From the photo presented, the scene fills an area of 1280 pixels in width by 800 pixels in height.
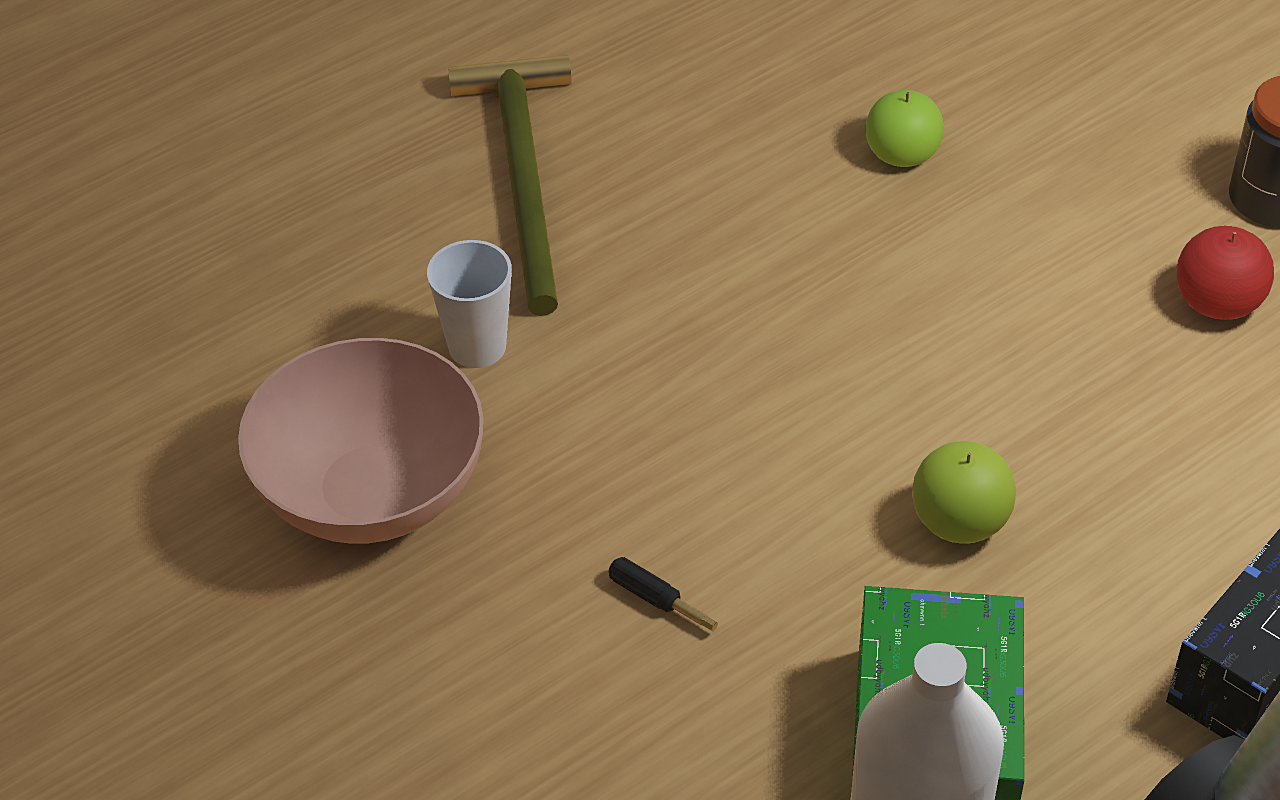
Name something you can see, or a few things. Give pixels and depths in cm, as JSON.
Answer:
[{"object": "bowl", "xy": [362, 439], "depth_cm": 187.1}, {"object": "cup", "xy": [472, 300], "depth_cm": 185.1}]

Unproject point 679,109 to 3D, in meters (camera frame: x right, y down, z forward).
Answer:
(0.036, -0.263, 2.126)

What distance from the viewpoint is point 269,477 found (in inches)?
71.49

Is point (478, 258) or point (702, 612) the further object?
point (478, 258)

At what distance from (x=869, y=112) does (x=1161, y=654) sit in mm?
577

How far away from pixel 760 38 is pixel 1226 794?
0.956 m

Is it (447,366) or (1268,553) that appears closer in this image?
(1268,553)

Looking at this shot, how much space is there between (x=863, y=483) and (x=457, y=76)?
569 millimetres

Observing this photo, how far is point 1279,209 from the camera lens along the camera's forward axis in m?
1.991

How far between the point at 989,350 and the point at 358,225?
55.3 centimetres

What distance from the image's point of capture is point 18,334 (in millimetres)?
1960

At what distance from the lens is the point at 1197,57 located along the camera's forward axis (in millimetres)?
2159

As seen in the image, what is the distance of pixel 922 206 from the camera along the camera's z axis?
2.039 metres

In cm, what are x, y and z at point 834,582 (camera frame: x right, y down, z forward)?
(14.7, 13.8, 177.7)

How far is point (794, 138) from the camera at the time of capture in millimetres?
2098

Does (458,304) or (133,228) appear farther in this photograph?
(133,228)

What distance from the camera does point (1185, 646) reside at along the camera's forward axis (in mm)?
1645

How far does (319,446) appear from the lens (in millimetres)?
1862
